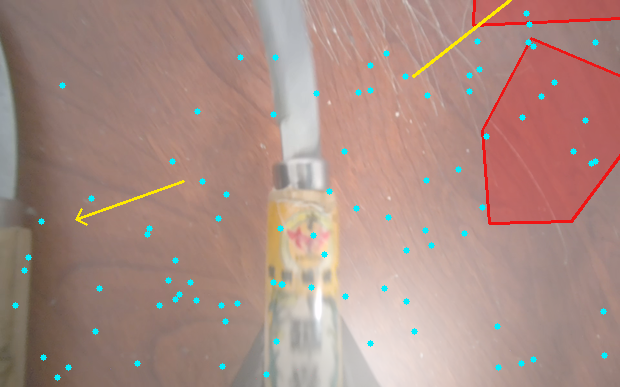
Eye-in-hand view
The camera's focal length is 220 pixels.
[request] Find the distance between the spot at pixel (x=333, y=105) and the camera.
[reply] 12 cm
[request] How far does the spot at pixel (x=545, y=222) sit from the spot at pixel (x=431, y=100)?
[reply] 12 cm
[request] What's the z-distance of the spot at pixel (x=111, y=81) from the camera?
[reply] 9 cm
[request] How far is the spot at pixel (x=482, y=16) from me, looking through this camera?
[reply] 16 cm
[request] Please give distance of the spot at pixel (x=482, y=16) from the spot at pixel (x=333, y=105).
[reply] 14 cm
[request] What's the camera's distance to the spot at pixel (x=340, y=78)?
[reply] 12 cm
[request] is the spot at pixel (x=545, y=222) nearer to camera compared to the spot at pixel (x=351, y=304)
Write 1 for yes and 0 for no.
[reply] 0
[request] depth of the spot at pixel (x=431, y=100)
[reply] 14 cm
